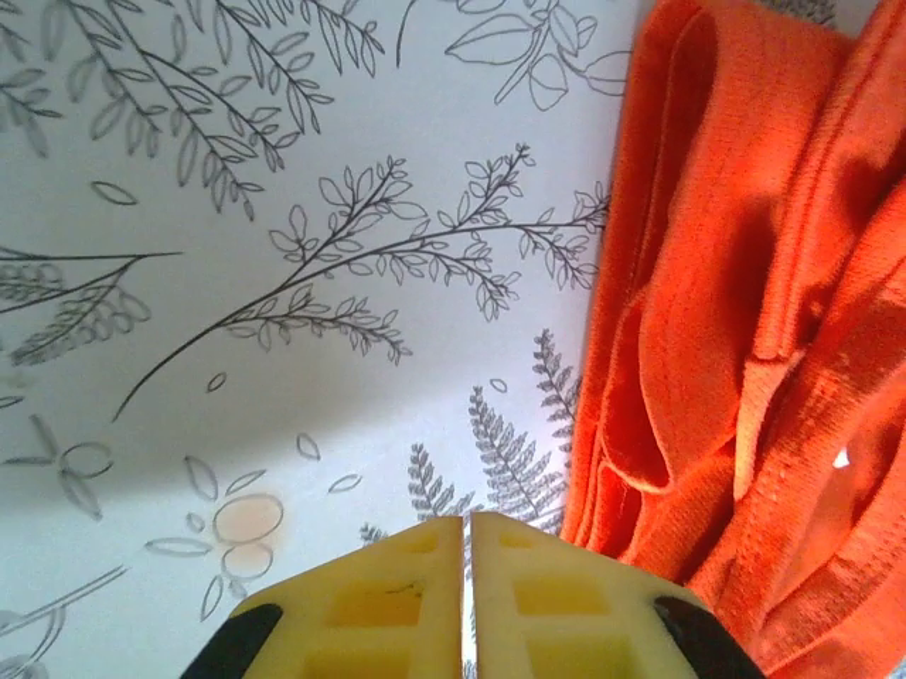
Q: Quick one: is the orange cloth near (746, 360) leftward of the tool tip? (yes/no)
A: no
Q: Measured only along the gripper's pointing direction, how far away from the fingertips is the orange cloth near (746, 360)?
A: ~0.049m
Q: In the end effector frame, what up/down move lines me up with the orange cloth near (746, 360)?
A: up by 0.009m
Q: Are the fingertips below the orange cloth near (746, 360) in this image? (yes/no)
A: yes
